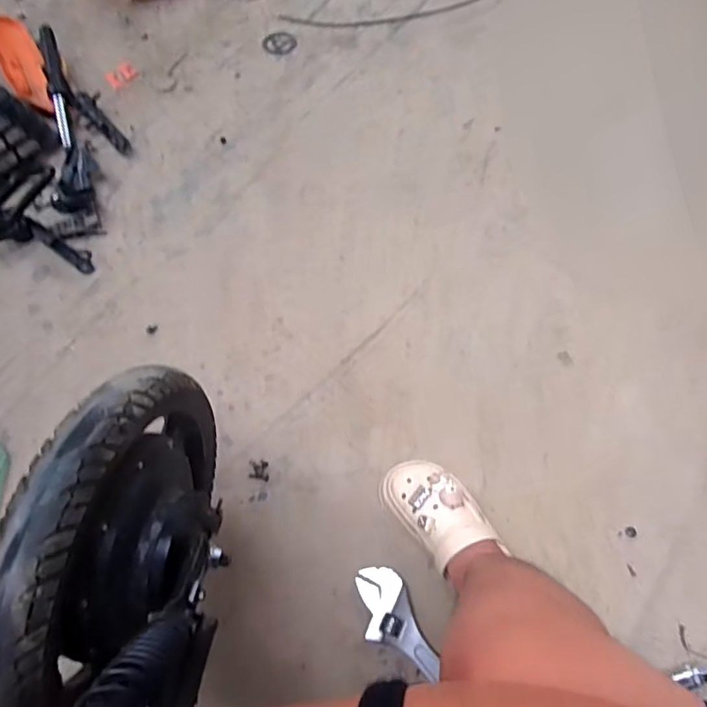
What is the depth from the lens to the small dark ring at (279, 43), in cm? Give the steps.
Opposite edges: (261, 43), (297, 43)
Physical size parallel to the image plane: about 9.1 cm
Size in the image = 297 - 261 = 36 px
Focal length: about 510 px
Depth = focal length * physical size / size in the image = 510 * 9.1 / 36 = 128.9 cm
